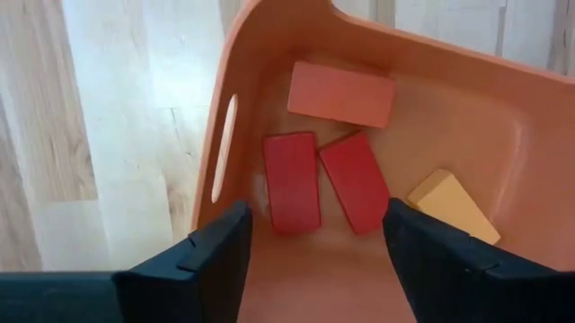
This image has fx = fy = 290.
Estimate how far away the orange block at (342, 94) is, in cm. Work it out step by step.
Actual size: about 6.1 cm
Edges: (291, 85), (391, 104)
Size in pixels = sqrt((391 - 291)^2 + (104 - 85)^2) = 102 px
Distance from the camera = focal length * actual size / size in pixels = 290 * 6.1 / 102 = 17.3 cm
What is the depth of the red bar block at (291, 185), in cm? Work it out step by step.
Actual size: about 6.5 cm
Edges: (288, 134), (295, 234)
Size in pixels = sqrt((295 - 288)^2 + (234 - 134)^2) = 100 px
Distance from the camera = focal length * actual size / size in pixels = 290 * 6.5 / 100 = 18.9 cm
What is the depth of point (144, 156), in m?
0.18
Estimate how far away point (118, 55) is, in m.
0.17
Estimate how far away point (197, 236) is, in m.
0.07
